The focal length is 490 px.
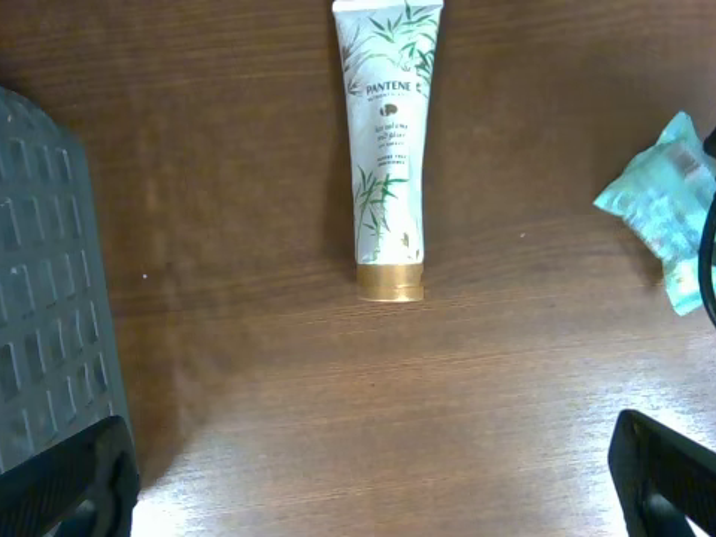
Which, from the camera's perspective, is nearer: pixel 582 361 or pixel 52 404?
pixel 52 404

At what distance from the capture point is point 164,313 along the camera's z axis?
390 mm

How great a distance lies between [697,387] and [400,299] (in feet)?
0.88

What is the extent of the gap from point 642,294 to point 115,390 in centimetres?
42.2

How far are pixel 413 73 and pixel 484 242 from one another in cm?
13.6

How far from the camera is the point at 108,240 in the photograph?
1.255 ft

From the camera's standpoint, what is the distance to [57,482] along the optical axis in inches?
2.94

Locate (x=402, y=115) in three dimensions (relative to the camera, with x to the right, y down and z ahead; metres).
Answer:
(0.030, -0.102, 0.323)

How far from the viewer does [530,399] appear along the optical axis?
392mm

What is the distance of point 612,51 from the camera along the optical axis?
35.0 cm

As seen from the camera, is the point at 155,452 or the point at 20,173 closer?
the point at 20,173

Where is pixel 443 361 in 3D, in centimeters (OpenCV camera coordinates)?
(7.0, 7.5, 39.0)

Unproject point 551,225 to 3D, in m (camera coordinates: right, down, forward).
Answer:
(0.150, -0.033, 0.370)

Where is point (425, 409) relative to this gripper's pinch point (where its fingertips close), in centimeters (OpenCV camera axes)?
(5.3, 8.2, 30.1)

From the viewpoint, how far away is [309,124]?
36.5 centimetres

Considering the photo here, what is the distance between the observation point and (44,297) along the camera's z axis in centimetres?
28.9

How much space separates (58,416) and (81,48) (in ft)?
0.86

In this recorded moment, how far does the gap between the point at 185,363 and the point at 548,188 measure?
318 mm

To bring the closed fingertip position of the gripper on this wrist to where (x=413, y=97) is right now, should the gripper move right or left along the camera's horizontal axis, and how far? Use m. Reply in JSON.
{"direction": "right", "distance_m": 0.035}

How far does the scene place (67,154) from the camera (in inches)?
13.42

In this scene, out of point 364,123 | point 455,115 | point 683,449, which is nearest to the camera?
point 683,449

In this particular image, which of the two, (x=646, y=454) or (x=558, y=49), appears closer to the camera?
(x=646, y=454)

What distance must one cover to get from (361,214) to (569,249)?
16.8 cm

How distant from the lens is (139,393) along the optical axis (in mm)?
401

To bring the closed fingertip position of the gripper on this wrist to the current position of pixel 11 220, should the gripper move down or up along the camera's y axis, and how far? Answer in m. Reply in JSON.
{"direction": "up", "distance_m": 0.060}

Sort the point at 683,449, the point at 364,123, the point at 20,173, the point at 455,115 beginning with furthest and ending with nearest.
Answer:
the point at 455,115, the point at 364,123, the point at 20,173, the point at 683,449

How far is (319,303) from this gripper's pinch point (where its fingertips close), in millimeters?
292
